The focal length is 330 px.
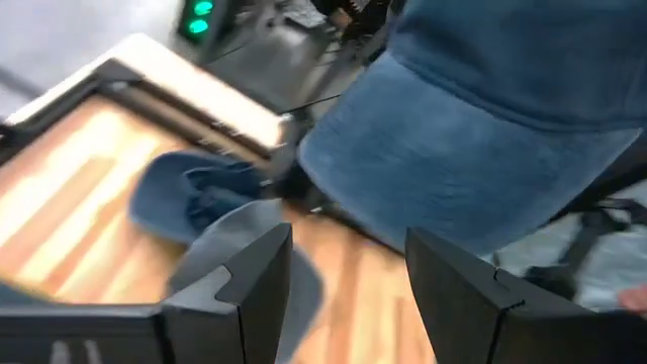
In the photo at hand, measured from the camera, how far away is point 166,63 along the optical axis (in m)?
0.646

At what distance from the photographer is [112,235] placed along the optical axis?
433mm

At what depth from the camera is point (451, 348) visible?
77mm

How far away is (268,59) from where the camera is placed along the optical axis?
220.6cm

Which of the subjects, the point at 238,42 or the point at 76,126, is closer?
the point at 76,126

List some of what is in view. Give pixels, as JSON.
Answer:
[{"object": "lifted cap", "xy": [485, 131]}]

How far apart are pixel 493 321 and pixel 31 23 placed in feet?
7.137

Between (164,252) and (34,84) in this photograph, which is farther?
(34,84)

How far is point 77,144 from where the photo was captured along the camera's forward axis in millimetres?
470

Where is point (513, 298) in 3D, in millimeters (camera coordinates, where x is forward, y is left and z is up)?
(61, -35, -22)

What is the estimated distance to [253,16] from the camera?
2346 mm

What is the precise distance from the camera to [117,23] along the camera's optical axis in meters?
1.814

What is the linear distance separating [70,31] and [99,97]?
5.071ft

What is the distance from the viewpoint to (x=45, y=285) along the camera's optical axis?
0.369 m

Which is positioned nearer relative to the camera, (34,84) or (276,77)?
(34,84)

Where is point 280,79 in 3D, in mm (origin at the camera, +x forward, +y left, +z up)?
(2147, 297, 692)

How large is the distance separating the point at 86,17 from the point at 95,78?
165.4 centimetres

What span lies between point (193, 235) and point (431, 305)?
42.0 cm
